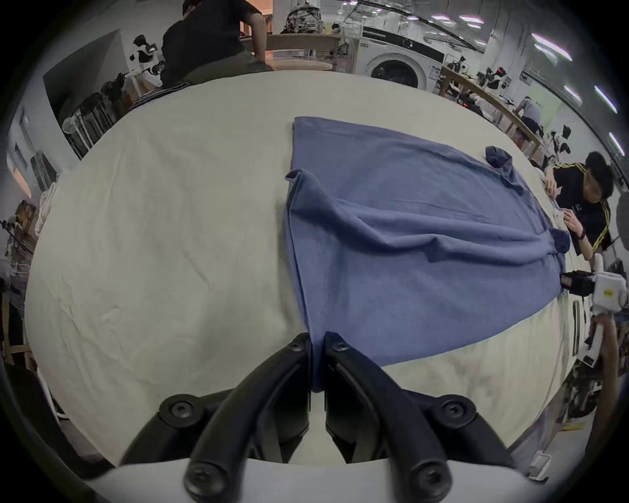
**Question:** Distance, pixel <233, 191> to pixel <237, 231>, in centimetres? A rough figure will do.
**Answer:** 5 cm

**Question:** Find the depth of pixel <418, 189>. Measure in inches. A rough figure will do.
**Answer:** 8 in

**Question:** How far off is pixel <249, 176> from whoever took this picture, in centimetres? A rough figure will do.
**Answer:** 19 cm

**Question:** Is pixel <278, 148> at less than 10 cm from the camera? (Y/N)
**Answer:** N

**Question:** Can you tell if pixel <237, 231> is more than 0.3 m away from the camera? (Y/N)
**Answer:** N

